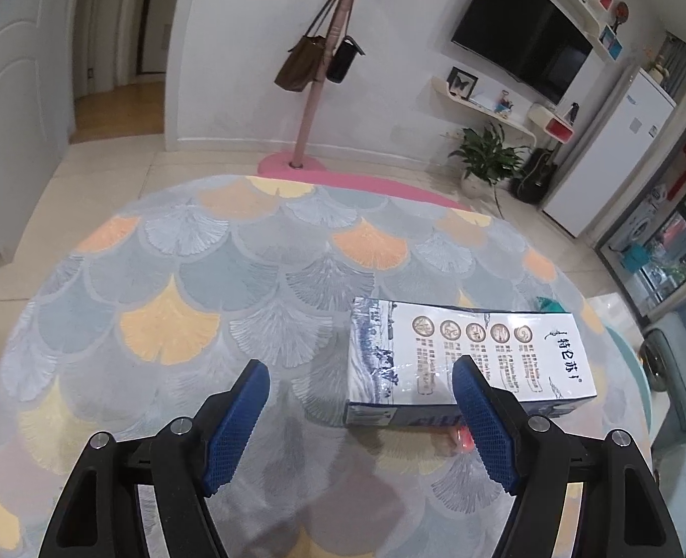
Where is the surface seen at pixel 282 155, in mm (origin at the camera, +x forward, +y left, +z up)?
(1544, 326, 659)

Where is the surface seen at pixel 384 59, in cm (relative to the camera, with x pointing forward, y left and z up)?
(128.9, -19.7, 112.6)

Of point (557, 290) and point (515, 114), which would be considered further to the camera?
point (515, 114)

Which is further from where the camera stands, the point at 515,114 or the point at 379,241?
the point at 515,114

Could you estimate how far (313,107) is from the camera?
1257 mm

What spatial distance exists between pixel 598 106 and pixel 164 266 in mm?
3108

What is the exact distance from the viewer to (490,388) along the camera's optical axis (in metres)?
0.087

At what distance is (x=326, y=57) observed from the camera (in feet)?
3.361

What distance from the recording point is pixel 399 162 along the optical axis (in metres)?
1.856

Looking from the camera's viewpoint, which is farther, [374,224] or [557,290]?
[557,290]

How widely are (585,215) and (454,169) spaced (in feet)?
4.455

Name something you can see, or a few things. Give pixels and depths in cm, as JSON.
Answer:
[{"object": "round table", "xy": [171, 273], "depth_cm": 16.6}, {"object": "plant", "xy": [488, 157], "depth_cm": 166.1}, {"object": "red packet", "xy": [462, 442], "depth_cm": 15.3}]

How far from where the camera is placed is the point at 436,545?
0.112 meters

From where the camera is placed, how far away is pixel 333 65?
1073 millimetres

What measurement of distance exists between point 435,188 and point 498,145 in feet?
1.711

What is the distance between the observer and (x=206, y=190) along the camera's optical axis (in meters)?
0.211

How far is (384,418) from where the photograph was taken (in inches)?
5.24

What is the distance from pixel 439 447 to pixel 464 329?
70mm
